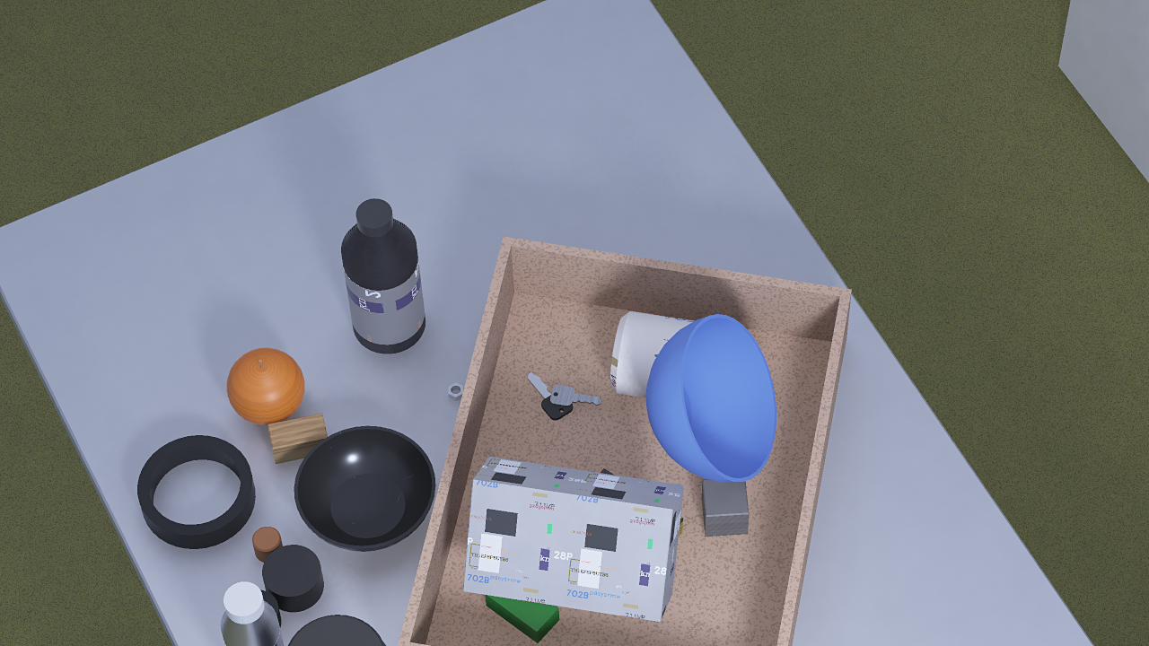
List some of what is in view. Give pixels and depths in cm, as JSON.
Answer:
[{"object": "bottle", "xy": [382, 280], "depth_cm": 245.3}, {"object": "box", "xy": [573, 538], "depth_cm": 232.1}]

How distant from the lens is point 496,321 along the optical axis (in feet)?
8.210

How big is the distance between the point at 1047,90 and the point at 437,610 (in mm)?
1688

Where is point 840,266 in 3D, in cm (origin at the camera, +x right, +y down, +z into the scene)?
(33.3, -7.0, 369.1)

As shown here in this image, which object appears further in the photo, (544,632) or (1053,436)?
(1053,436)

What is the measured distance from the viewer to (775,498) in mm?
2459

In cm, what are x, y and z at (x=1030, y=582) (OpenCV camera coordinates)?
(37.3, 21.2, 241.4)

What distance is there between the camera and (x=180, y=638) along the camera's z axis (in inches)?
94.62

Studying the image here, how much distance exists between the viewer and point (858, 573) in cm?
242.2

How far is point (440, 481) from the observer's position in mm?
2392

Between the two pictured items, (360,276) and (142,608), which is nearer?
(360,276)

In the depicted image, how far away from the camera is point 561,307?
2567 mm

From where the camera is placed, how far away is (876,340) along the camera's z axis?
2545mm

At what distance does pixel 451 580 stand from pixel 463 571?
1.3 cm

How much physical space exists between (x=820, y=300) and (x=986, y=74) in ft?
4.700

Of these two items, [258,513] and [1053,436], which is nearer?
[258,513]

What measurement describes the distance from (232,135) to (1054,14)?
1.563 metres

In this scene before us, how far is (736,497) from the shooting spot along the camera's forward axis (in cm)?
241.9
